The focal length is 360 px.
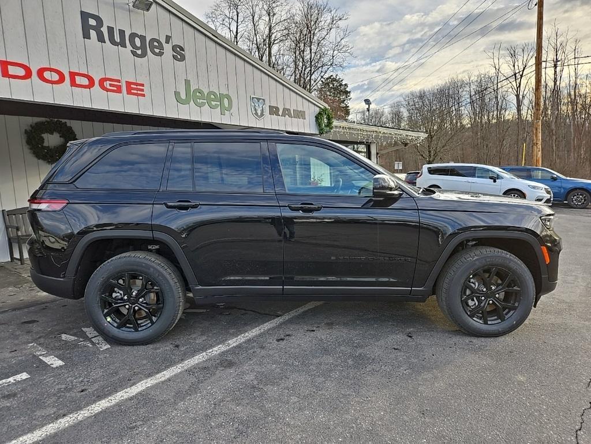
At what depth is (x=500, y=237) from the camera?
323 cm

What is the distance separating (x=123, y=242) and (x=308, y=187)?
1838 mm

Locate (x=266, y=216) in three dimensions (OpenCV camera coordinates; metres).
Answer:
(-0.26, -0.05, 3.20)

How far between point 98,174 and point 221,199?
114 centimetres

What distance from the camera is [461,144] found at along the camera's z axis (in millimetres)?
37188

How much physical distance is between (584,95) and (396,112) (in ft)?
60.2

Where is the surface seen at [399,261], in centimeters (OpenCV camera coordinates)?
(93, 35, 326)

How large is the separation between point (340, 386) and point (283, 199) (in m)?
1.57

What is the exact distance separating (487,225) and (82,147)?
146 inches

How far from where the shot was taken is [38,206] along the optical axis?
3229 mm

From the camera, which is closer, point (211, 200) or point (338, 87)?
point (211, 200)

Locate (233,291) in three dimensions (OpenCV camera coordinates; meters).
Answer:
(-0.57, 0.63, 3.34)

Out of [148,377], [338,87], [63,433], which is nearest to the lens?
[63,433]

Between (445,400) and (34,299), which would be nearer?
(445,400)

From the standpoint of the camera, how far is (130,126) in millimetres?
8914

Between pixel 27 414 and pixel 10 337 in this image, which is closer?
pixel 27 414

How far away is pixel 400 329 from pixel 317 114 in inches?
310

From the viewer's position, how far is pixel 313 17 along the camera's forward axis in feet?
96.4

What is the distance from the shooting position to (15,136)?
7.12 m

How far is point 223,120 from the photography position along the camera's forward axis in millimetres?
7773

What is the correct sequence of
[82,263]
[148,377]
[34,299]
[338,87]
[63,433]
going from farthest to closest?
1. [338,87]
2. [34,299]
3. [82,263]
4. [148,377]
5. [63,433]

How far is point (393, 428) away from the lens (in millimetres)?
2197

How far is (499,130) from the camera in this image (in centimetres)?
3638
